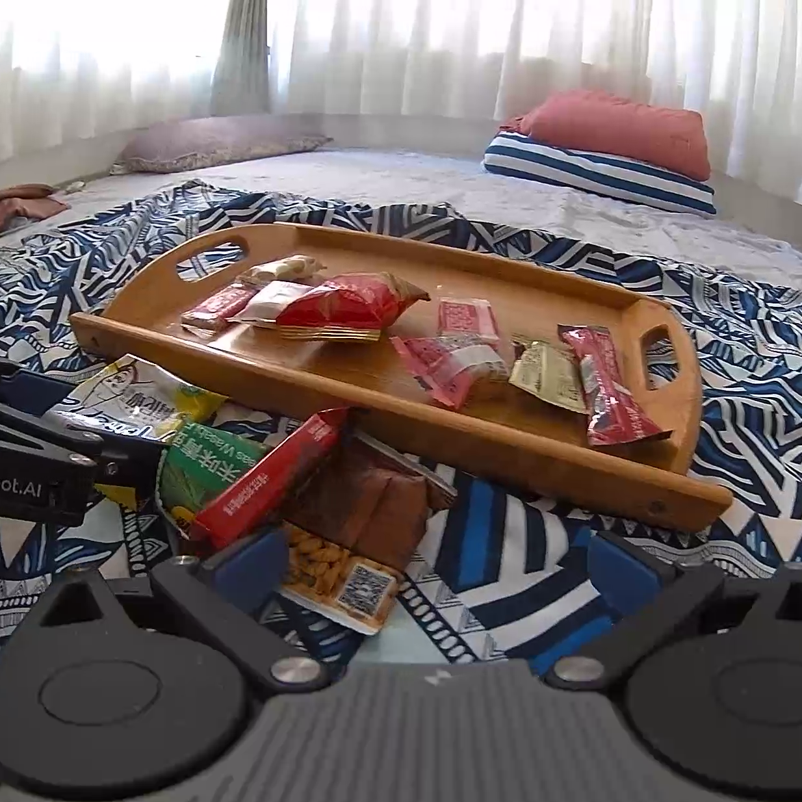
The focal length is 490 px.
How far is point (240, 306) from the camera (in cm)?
29.3
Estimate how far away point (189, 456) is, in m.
0.159
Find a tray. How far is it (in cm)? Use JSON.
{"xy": [522, 441], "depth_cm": 18.9}
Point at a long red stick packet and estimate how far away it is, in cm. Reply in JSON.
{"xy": [258, 491], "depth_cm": 13.2}
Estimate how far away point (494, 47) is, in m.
1.280
